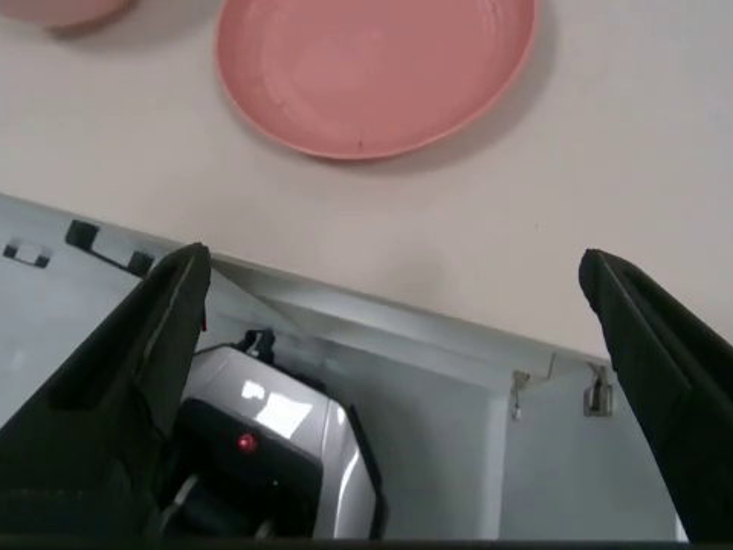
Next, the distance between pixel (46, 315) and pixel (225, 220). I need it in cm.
114.2 centimeters
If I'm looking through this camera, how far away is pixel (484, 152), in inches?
10.8 inches
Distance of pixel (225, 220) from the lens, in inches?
11.1 inches
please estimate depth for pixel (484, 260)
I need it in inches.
10.1 inches
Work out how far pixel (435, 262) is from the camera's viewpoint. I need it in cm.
25.9 centimeters
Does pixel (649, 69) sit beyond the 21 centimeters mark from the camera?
yes
